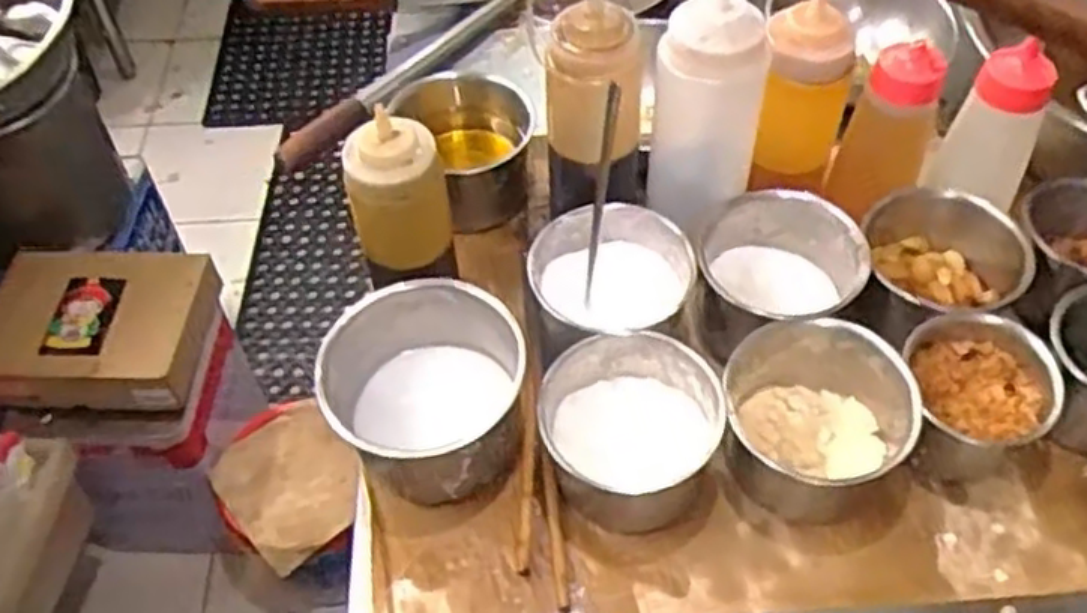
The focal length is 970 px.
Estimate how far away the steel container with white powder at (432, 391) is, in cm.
67.6
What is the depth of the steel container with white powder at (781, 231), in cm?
73.3
